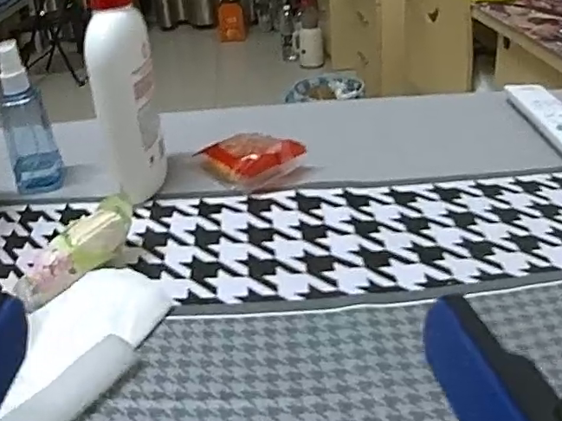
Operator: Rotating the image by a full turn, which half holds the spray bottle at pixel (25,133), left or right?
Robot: Left.
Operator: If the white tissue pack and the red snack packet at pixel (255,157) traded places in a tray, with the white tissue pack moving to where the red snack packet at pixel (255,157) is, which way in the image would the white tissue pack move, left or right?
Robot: Right.
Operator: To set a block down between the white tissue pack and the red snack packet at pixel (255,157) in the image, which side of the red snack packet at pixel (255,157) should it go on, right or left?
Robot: Left.
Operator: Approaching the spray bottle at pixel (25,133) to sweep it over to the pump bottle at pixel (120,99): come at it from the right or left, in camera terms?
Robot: Left.
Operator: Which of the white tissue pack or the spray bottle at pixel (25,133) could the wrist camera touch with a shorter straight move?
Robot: The white tissue pack.
